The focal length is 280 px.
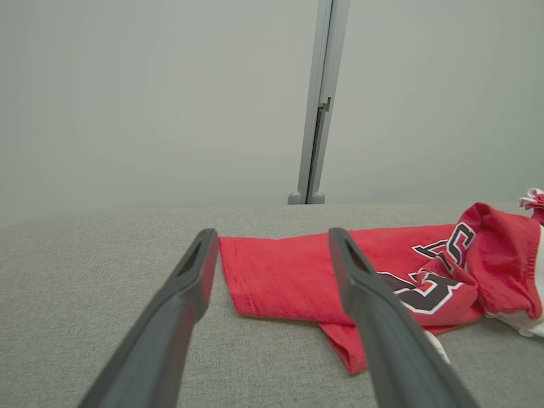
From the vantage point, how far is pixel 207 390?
19.4 centimetres

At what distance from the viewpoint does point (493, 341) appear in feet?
0.765

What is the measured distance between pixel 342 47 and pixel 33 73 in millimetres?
672

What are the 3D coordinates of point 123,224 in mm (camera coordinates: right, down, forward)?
(-207, 29, 393)

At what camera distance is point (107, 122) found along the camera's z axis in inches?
24.97

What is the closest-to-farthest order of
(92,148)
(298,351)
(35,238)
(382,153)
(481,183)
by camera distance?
(298,351)
(35,238)
(92,148)
(382,153)
(481,183)

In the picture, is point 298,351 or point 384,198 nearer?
point 298,351

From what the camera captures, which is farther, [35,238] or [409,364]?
[35,238]

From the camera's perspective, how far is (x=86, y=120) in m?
0.625

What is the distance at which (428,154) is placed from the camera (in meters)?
0.805

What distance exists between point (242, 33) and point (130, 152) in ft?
1.252

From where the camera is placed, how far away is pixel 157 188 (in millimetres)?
730

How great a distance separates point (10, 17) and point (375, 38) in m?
0.763

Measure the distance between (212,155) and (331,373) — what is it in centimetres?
59.5

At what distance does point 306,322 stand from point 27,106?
730 millimetres

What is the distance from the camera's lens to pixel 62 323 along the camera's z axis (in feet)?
0.782

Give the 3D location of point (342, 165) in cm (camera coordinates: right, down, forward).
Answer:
(19.9, -10.8, 78.0)

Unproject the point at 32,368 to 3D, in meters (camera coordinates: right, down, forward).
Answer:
(-0.178, 0.122, 0.204)

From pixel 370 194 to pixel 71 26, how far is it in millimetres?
832

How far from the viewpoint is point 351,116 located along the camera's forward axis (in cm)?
71.7

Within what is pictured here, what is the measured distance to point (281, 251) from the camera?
0.313 meters

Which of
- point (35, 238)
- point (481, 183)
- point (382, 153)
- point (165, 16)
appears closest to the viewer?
point (35, 238)

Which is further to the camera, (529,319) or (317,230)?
(317,230)
